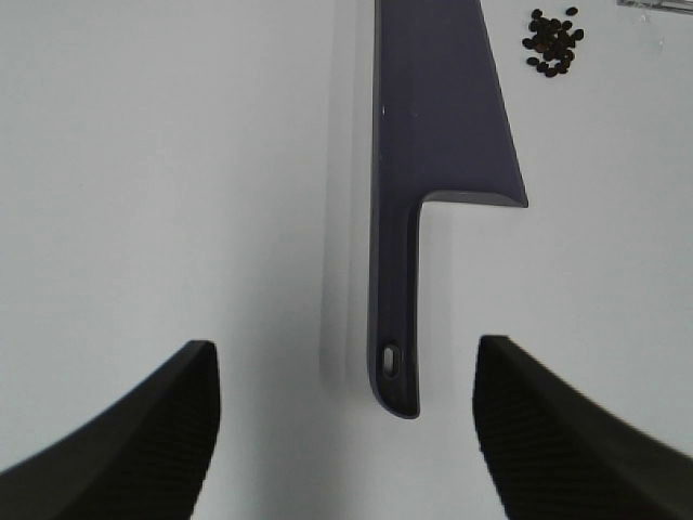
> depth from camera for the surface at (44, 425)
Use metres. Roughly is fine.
It's roughly 0.31 metres from the lens.
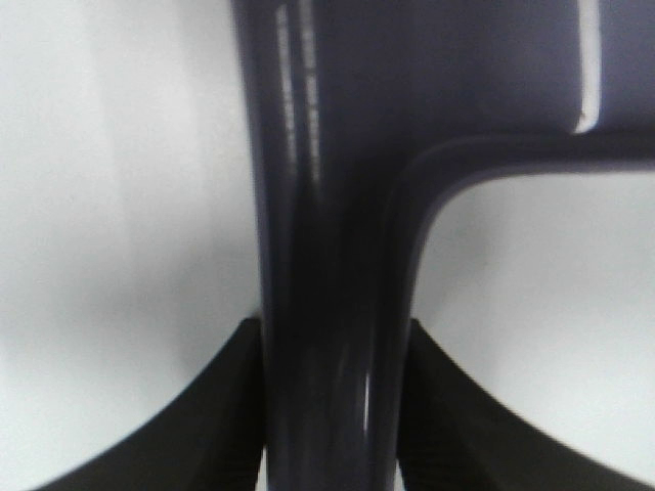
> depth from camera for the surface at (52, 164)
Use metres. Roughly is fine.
It's roughly 0.11 metres from the lens.
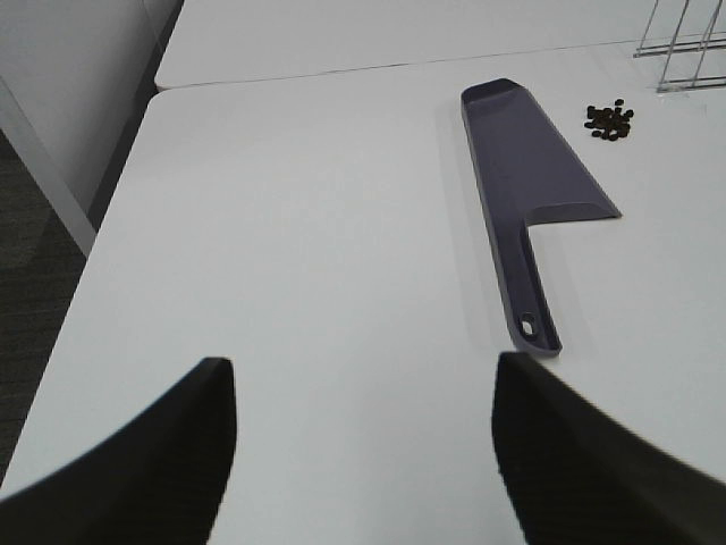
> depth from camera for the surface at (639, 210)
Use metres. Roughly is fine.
It's roughly 0.49 metres from the lens.
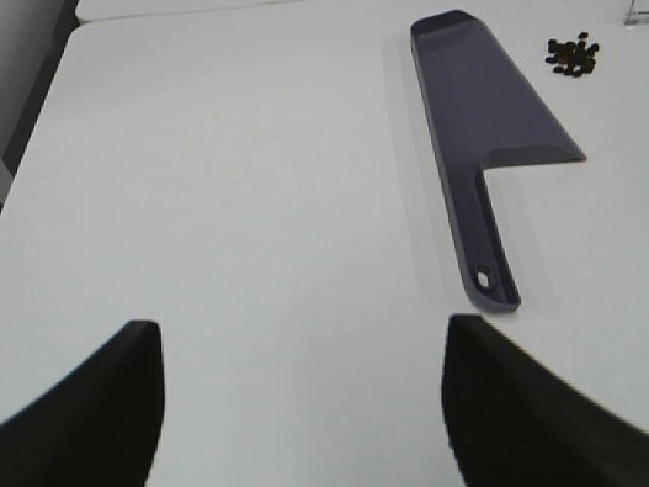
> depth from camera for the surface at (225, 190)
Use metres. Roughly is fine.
It's roughly 0.48 metres from the lens.
